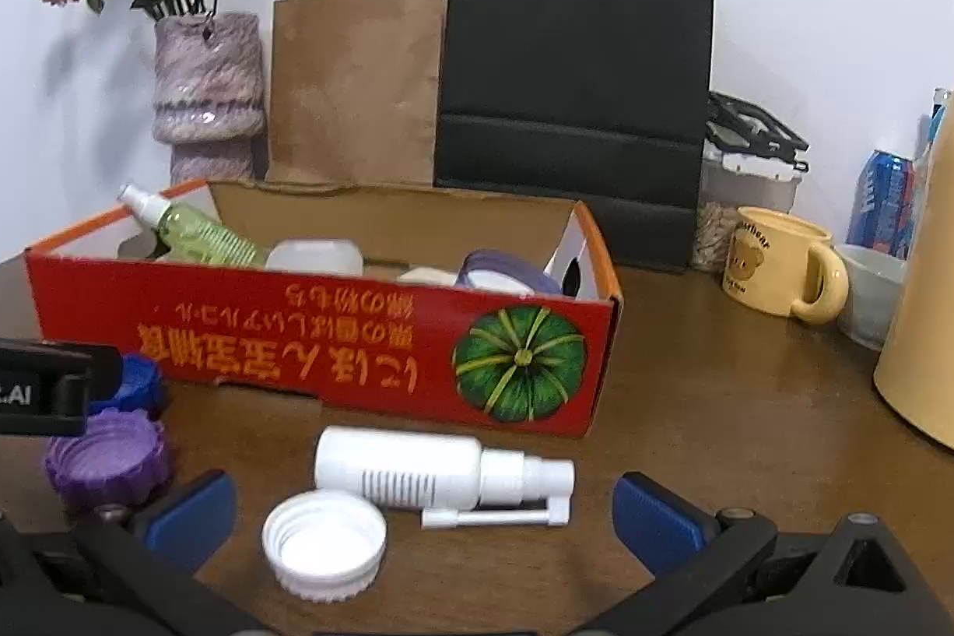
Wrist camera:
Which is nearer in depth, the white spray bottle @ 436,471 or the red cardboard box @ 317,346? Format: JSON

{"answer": "white spray bottle"}

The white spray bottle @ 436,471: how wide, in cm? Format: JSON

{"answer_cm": 3.5}

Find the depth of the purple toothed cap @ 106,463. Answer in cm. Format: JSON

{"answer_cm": 19.9}

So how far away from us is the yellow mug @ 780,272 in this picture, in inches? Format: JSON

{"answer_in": 16.9}

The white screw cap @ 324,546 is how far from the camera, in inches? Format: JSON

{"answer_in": 7.1}

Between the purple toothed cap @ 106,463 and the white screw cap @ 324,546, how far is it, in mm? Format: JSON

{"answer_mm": 96}

